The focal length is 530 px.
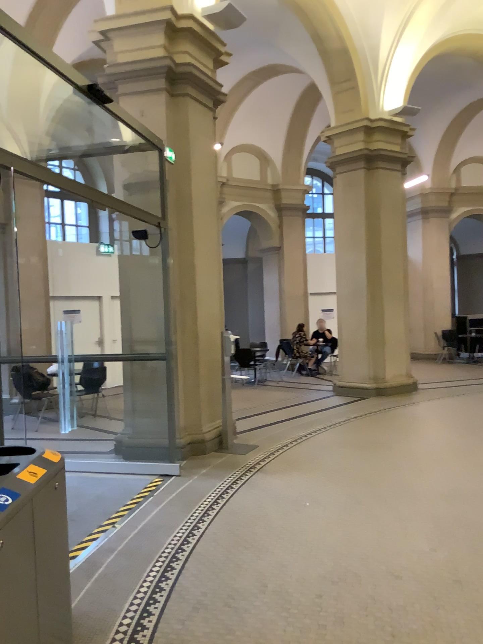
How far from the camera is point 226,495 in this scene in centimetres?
447

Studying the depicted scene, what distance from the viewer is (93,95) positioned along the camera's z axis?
395 centimetres

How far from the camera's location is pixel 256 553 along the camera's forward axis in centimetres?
339

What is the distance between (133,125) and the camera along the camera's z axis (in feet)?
15.3

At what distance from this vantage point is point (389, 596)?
2.87 m

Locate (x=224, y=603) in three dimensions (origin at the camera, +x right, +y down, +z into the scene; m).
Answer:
(-0.10, 1.51, 2.84)

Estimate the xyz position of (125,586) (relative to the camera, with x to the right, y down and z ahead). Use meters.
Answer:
(-0.67, 1.52, 3.05)

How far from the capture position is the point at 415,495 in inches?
171

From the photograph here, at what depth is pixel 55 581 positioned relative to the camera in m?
1.93

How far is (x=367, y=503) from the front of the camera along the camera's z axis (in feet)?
13.8

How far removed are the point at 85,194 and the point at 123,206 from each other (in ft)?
2.06

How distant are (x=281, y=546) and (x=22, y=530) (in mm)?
2158

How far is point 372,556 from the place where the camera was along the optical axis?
3320mm

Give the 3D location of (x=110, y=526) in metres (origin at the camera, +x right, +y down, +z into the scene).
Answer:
(-0.97, 1.51, 3.91)
